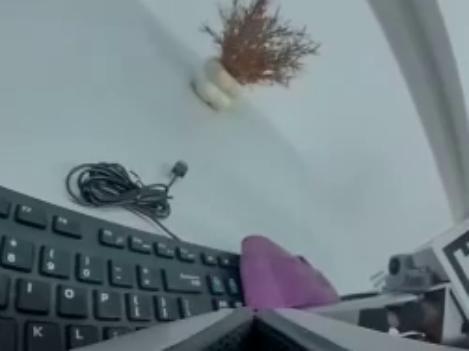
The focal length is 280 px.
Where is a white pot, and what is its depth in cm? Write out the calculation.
Position in the image: (213, 84)
Edge pixels: (199, 70), (231, 102)
Size in pixels = √((231 - 199)² + (102 - 70)²) = 45 px
Physical size ≈ 9.5 cm
Distance from the camera = focal length × physical size / size in pixels = 280 × 9.5 / 45 = 59.1 cm
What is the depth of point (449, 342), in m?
0.171
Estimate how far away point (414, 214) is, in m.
1.657
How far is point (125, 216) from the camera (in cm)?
19.8
